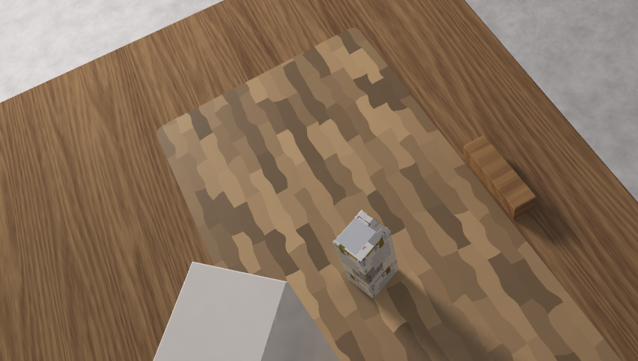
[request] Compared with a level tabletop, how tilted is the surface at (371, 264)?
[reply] Approx. 90°
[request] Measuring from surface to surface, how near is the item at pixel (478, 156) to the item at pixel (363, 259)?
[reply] Approx. 10.8 centimeters
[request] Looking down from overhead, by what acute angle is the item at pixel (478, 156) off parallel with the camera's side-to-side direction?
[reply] Approx. 63°
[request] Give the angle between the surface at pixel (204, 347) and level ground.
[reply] Approx. 0°
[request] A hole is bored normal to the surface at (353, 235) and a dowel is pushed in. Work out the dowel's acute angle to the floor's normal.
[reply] Approx. 0°
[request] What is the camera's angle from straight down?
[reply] Approx. 32°
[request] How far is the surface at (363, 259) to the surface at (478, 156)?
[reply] Approx. 16.5 centimeters
